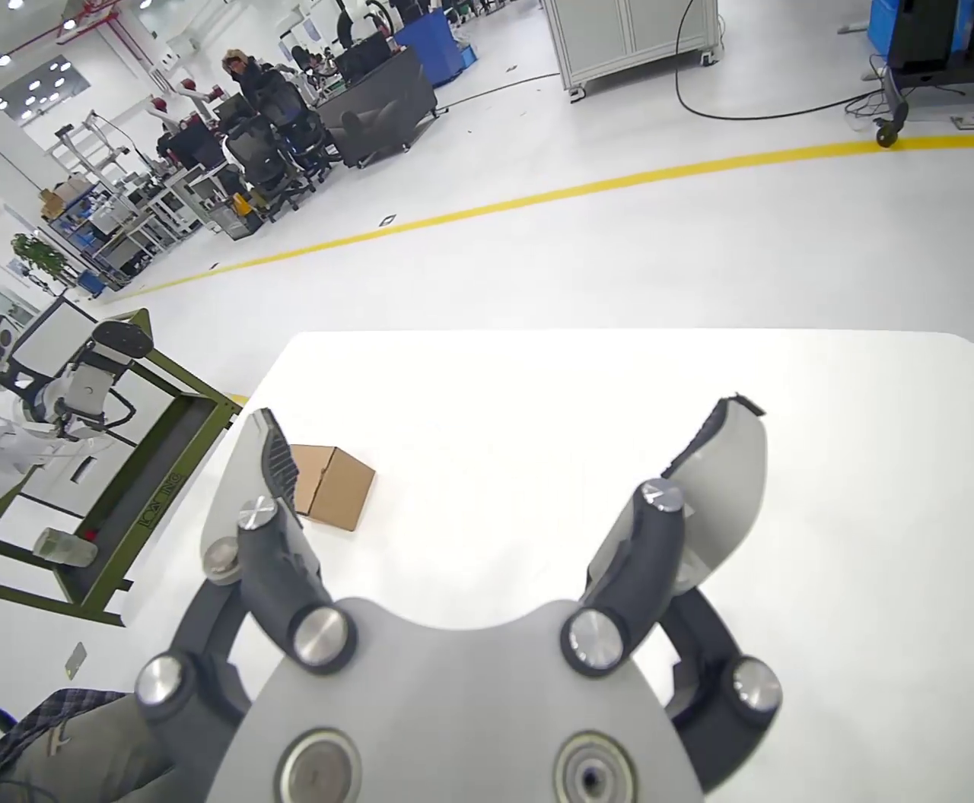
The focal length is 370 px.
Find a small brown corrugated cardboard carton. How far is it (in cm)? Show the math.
Position in the image: (332, 480)
Endpoints: (314, 520), (337, 448)
Span in the image = √((337 - 314)² + (520 - 448)²) = 76 px
Real span ≈ 8.5 cm
Depth = focal length · real span / span in the image = 370 · 8.5 / 76 = 41.4 cm
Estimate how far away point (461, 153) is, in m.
2.987
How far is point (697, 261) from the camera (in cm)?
125.7
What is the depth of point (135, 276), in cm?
495.8
